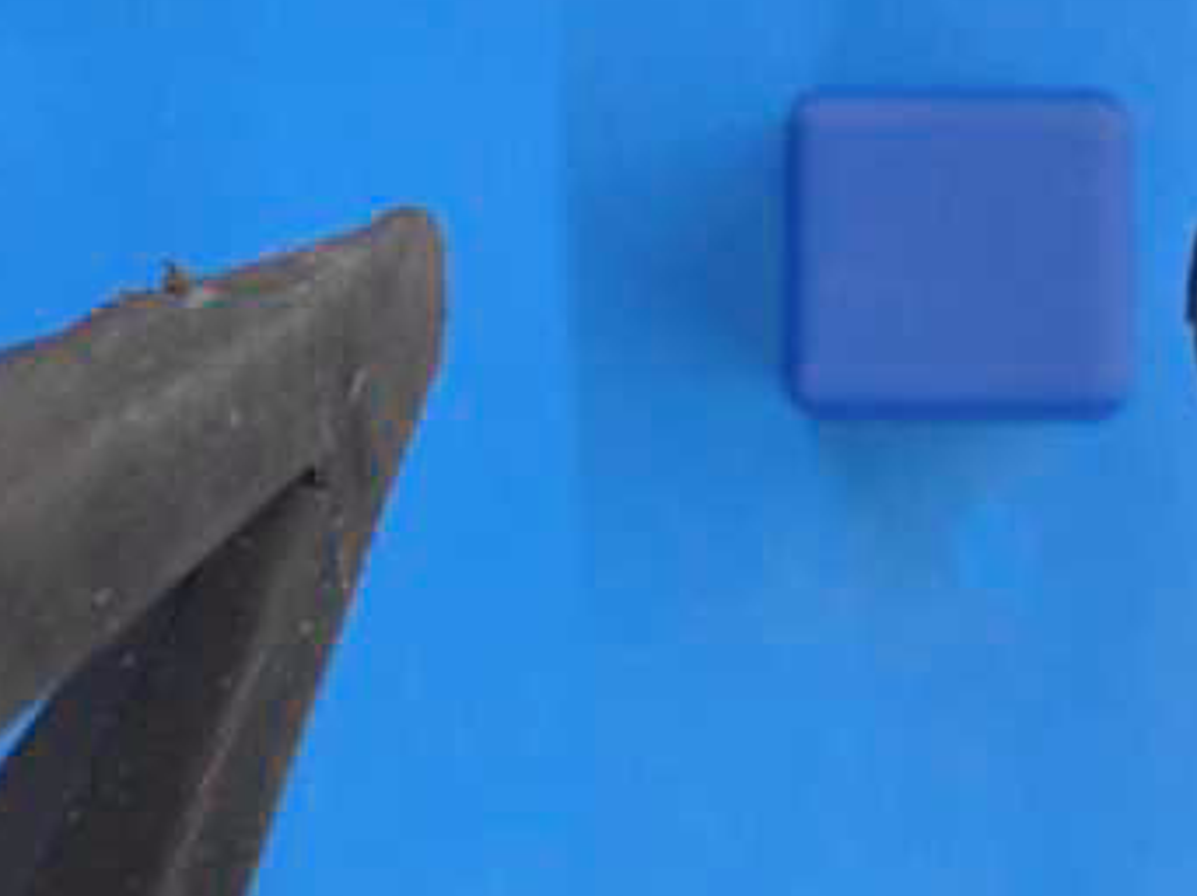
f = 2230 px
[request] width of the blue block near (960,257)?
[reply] Approximately 4.0cm.
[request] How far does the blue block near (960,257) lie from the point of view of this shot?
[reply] 26.0cm from the camera.
